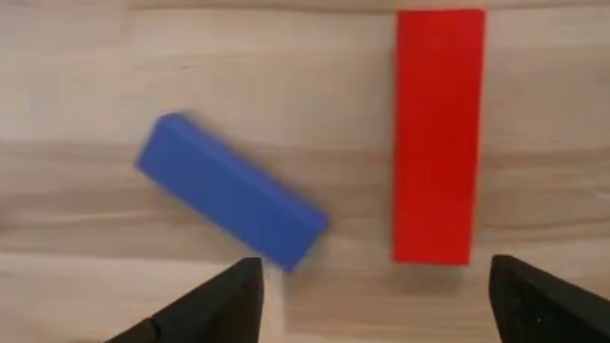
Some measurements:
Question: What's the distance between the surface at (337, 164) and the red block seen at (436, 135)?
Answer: 4.1 cm

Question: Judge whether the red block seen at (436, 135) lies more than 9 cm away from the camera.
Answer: Yes

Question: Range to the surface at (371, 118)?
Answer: 17.9 cm

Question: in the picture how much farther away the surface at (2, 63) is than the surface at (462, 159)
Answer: 4.5 cm

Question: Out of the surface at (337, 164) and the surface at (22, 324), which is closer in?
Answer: The surface at (337, 164)

